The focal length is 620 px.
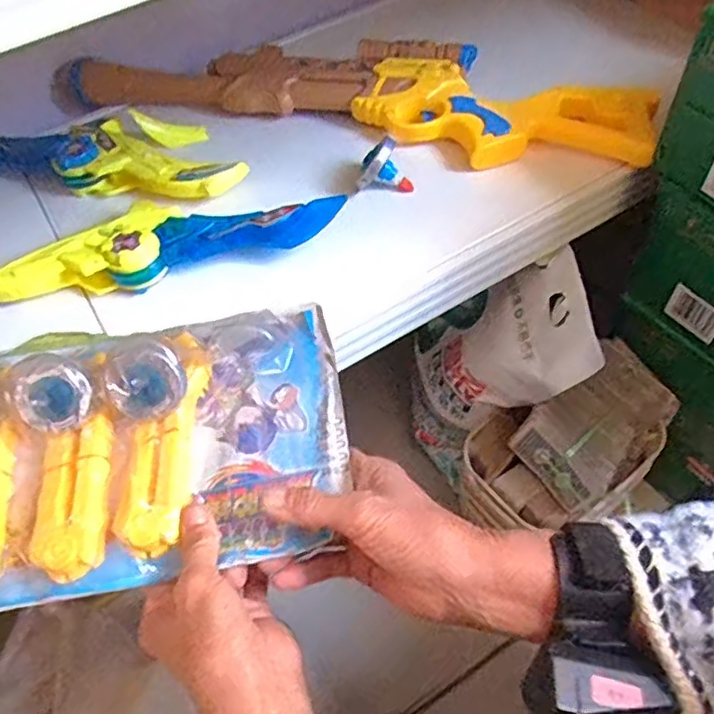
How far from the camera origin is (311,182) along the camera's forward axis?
1.835ft

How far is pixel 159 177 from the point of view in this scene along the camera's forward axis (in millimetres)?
528

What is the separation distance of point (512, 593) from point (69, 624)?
32.8 cm

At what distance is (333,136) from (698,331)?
1.206 feet

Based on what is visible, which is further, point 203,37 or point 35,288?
point 203,37

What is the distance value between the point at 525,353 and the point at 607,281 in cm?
12.1

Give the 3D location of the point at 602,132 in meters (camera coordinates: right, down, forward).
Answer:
(0.206, -0.189, 0.522)

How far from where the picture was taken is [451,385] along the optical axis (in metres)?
0.641

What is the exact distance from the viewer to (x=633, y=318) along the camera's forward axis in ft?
1.945

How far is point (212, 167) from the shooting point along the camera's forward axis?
525mm

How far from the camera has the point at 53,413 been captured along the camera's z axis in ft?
1.274

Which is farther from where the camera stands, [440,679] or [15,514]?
[440,679]

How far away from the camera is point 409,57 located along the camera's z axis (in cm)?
60.0

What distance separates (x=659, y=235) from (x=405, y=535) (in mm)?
363

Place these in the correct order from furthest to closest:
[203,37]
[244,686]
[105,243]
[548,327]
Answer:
[203,37], [548,327], [105,243], [244,686]

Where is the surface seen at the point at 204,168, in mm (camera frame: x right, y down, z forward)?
(-128, -159, 524)

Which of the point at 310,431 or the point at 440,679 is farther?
the point at 440,679

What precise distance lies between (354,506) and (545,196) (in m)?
0.347

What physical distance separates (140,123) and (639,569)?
0.547 meters

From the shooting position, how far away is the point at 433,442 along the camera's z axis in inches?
29.04

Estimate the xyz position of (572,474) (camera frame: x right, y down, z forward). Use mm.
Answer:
(190, 104, 549)

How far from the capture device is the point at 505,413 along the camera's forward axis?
24.67 inches

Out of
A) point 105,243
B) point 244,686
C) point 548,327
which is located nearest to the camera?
point 244,686
